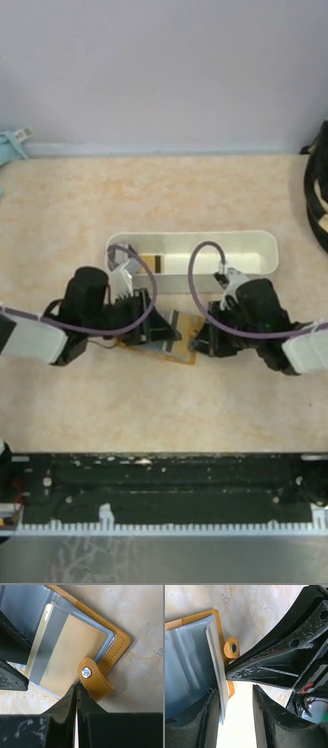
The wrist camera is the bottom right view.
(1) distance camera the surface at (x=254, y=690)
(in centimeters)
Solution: The depth is 12.8 centimeters.
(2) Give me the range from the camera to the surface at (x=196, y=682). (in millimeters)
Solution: It's roughly 153 millimeters from the lens.
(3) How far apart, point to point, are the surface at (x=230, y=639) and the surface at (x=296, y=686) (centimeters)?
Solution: It comes to 9.4 centimeters.
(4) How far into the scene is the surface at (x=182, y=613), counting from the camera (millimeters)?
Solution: Roughly 145 millimeters.
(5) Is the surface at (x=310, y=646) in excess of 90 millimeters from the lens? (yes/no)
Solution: yes
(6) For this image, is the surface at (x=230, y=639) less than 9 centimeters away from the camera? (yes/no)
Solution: no
